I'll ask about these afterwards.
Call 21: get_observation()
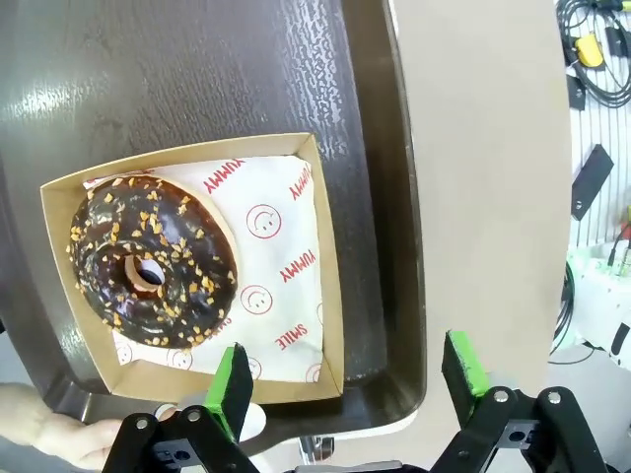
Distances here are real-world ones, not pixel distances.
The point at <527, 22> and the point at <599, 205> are 42.5 cm apart.
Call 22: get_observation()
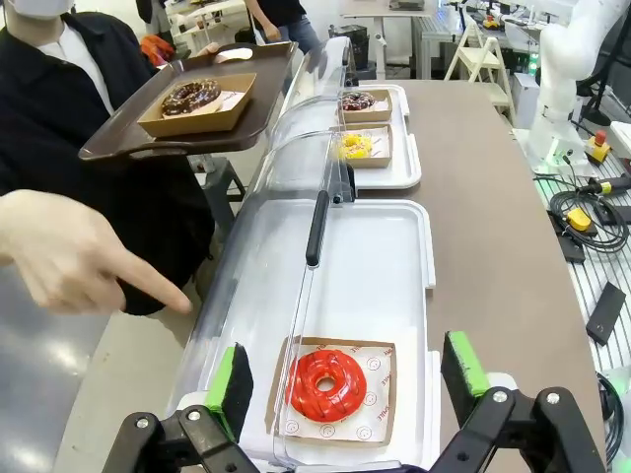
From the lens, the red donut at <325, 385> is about 41.6 cm away.
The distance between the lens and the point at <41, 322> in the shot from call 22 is 164.5 cm.
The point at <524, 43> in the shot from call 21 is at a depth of 34.4 cm.
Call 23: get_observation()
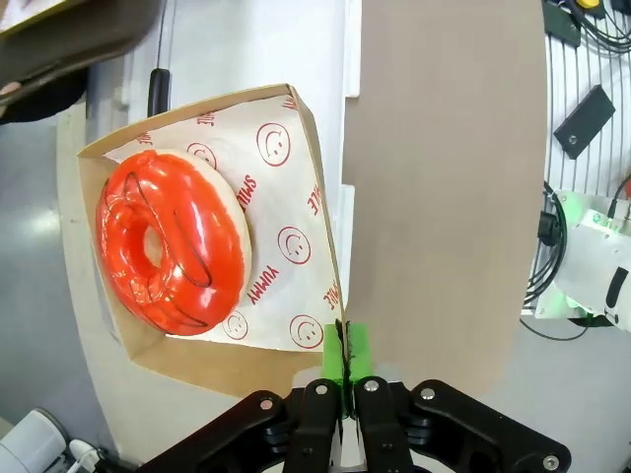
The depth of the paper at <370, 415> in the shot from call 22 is 38.9 cm.
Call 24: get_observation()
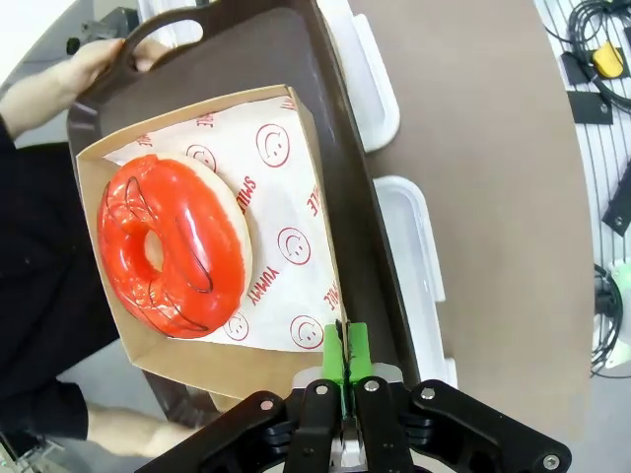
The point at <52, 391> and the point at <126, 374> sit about 195.7 cm from each other.
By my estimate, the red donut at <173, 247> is 13.1 cm from the camera.
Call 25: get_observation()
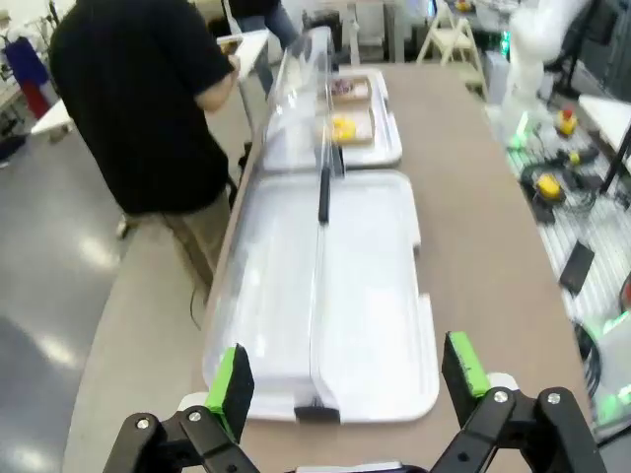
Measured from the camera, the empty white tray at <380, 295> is 53.4 cm away.
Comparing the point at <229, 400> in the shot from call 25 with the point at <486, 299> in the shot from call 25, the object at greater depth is the point at <486, 299> in the shot from call 25.
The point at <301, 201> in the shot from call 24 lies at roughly 14.3 cm from the camera.
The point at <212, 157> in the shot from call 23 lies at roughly 14.8 cm from the camera.
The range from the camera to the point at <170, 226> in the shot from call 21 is 13.2 cm.
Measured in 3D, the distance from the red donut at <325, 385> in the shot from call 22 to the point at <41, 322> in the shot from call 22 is 206.8 cm.
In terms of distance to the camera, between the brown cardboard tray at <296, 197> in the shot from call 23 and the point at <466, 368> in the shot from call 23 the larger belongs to the point at <466, 368> in the shot from call 23.
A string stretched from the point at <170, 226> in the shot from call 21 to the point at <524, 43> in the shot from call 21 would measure 45.2 cm.
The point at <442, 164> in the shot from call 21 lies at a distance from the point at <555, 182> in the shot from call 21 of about 17.5 cm.
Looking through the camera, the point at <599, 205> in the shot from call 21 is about 55.1 cm away.
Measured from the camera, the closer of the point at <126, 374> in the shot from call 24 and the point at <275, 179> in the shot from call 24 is the point at <275, 179> in the shot from call 24.
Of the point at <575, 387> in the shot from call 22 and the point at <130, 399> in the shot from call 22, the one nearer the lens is the point at <575, 387> in the shot from call 22.
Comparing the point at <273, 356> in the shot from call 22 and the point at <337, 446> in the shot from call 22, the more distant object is the point at <273, 356> in the shot from call 22.
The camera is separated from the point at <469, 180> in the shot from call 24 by 44.3 cm.
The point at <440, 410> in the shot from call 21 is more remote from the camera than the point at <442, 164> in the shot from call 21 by 11.4 cm.
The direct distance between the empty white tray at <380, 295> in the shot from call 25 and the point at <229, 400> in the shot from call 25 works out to 45.0 cm.
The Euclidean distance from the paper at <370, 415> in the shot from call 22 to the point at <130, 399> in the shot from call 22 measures 135.7 cm.
